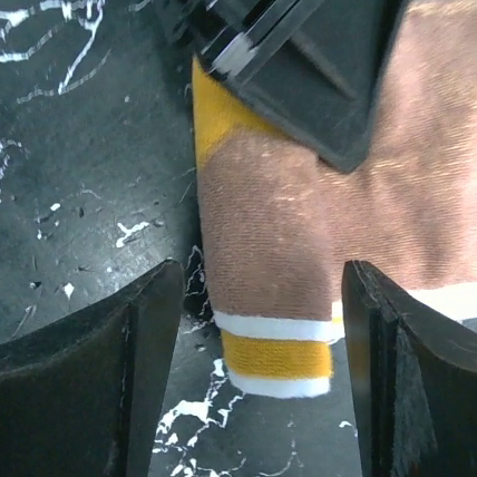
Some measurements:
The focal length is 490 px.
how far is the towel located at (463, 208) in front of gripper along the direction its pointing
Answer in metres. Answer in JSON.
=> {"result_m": 0.044}
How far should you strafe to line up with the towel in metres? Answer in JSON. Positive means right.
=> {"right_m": 0.081}
